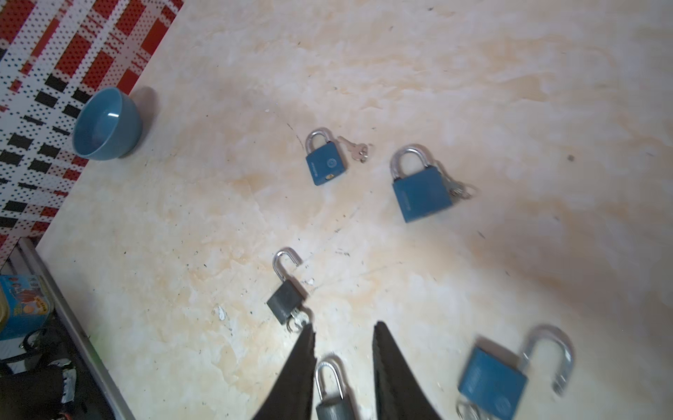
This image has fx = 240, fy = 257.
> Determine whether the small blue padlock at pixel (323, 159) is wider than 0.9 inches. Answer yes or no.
Yes.
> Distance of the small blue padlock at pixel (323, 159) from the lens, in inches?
10.3 inches.
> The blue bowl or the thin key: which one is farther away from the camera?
The blue bowl.
